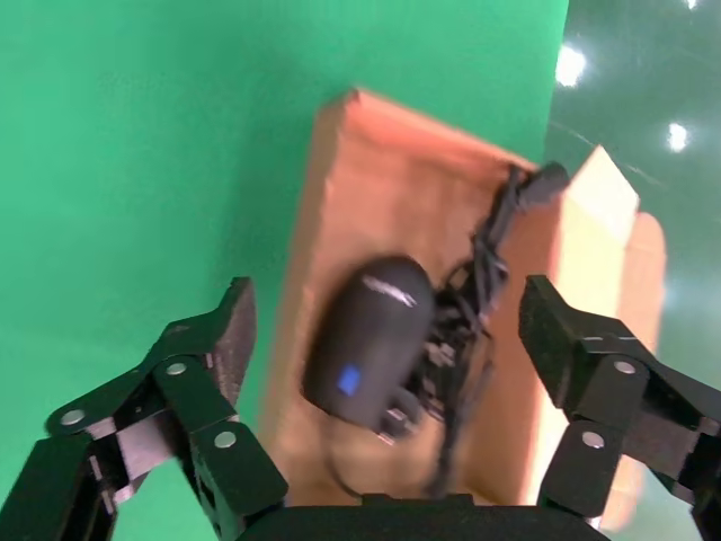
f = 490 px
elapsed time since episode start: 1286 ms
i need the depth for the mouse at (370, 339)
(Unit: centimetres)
Roughly 29.0 cm
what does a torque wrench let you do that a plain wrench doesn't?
It lets you tighten a fastener to a specific torque.
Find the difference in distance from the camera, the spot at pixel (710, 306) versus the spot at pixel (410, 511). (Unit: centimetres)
Roughly 151.6 cm
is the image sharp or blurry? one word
Blurry
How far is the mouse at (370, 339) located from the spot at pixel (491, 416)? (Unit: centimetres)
Roughly 13.2 cm
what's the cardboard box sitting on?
a green surface
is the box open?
Yes, the box is open.
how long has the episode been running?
It has been running for 1286 ms.
